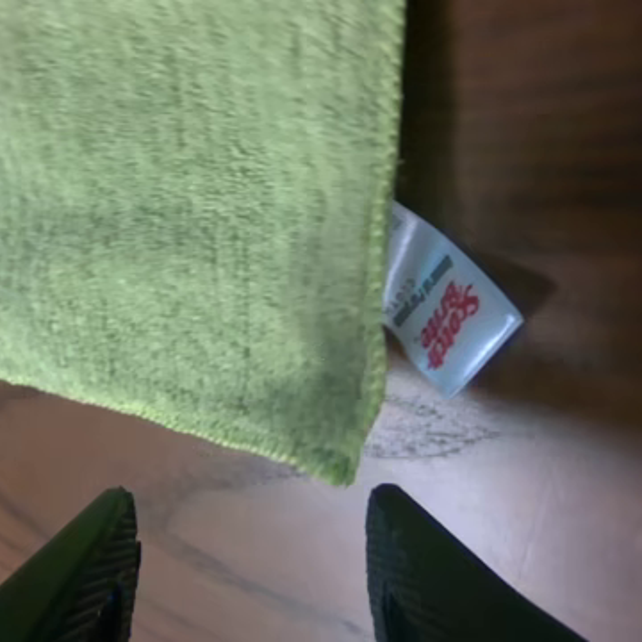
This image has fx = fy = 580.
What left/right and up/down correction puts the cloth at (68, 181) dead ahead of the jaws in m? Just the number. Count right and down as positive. [-0.046, -0.041]
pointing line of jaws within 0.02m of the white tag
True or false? False
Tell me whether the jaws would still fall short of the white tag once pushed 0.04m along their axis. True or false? False
